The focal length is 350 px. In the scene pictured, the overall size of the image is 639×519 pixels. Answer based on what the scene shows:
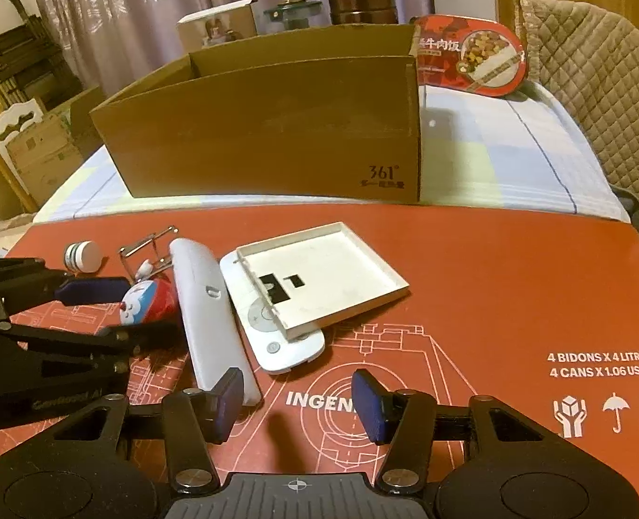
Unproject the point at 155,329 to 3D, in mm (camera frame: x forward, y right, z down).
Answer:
(185, -94, 39)

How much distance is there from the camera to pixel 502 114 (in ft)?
1.395

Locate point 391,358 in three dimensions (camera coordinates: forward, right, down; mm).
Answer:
(197, 42, 56)

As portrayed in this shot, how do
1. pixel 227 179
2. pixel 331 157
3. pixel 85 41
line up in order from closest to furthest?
1. pixel 331 157
2. pixel 227 179
3. pixel 85 41

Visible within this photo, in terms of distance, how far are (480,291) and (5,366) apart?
265 millimetres

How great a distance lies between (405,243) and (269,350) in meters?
0.133

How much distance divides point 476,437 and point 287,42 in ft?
1.560

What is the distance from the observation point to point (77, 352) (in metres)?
0.129

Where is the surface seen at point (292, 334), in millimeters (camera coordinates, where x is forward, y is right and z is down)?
(192, -15, 42)

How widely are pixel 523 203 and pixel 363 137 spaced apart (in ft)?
0.514

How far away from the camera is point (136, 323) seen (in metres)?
0.182

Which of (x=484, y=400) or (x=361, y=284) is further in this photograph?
(x=361, y=284)

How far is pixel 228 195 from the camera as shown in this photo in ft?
1.149

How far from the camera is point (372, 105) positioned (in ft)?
0.803

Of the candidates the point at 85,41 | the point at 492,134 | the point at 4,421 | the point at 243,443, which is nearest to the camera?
the point at 4,421

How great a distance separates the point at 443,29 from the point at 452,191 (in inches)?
14.13

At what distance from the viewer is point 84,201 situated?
427 mm

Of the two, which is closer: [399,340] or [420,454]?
[420,454]

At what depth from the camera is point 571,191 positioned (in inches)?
11.24

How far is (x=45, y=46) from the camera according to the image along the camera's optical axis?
4.018 ft

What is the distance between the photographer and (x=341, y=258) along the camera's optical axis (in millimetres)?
253

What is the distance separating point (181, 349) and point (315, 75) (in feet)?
0.714

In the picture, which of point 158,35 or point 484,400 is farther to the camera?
point 158,35
